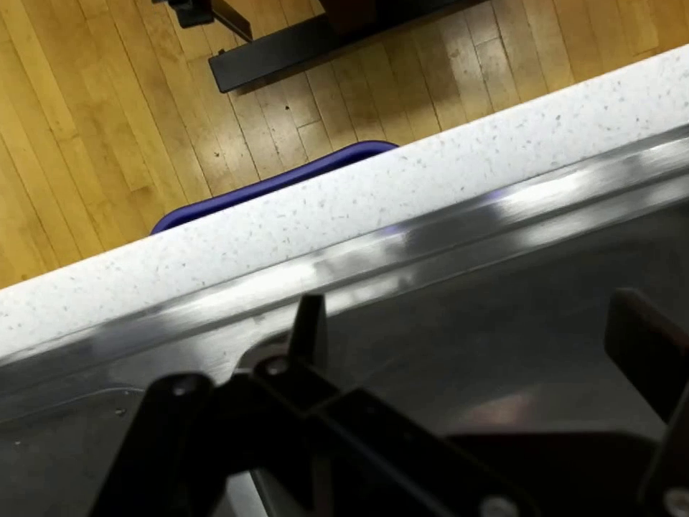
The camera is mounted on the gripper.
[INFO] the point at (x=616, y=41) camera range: 1.121 m
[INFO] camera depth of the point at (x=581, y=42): 1.129 m
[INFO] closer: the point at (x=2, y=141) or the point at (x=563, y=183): the point at (x=563, y=183)
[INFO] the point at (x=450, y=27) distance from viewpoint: 1.156 m
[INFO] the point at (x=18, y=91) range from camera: 1.298 m
